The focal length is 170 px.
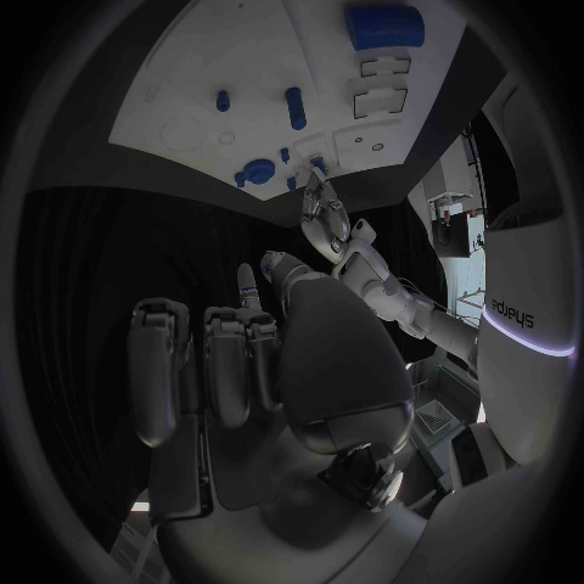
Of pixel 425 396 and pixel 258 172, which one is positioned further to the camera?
pixel 425 396

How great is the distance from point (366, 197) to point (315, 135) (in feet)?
1.39

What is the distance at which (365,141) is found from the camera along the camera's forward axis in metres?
0.22

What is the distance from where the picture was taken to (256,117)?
164 mm

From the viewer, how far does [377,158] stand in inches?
10.98

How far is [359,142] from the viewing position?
0.23 metres

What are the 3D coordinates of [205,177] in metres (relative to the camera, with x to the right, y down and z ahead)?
(-0.163, -0.179, 0.265)

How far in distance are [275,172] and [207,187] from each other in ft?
0.50

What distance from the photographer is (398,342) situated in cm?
116.5

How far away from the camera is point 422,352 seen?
116.2cm

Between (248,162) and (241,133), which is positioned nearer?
(241,133)

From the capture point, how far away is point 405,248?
1.21 metres

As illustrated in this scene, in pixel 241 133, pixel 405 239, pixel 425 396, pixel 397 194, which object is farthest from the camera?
pixel 425 396

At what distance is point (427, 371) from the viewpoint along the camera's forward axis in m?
2.13

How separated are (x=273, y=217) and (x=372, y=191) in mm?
393

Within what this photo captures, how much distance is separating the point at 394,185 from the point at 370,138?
12.30 inches

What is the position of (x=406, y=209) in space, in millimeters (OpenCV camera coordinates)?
(1101, -604, 1212)

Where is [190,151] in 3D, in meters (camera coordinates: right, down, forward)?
(-0.149, -0.169, 0.186)

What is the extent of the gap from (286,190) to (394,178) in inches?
12.81

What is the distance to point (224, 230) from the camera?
797 millimetres

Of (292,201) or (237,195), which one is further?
(292,201)

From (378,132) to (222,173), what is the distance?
0.946ft

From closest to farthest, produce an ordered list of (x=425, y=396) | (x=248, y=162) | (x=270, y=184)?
(x=248, y=162) → (x=270, y=184) → (x=425, y=396)
